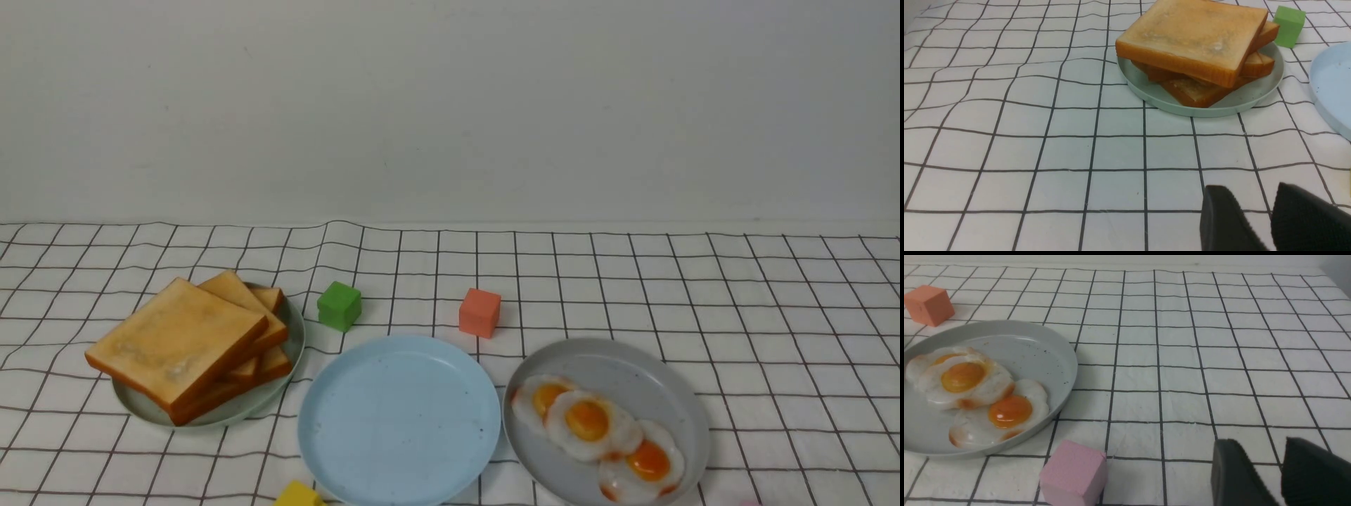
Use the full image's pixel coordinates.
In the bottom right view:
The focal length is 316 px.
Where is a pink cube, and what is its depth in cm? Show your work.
Pixel: (1074, 473)
Opposite edges: (1043, 467), (1103, 486)
Apparent span = √((1103 − 1043)² + (486 − 467)²) = 63 px
Physical span ≈ 4.6 cm
Depth = focal length × physical span / apparent span = 316 × 4.6 / 63 = 23.1 cm
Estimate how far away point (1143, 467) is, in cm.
25.5
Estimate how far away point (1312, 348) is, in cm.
37.6
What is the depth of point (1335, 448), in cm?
27.3
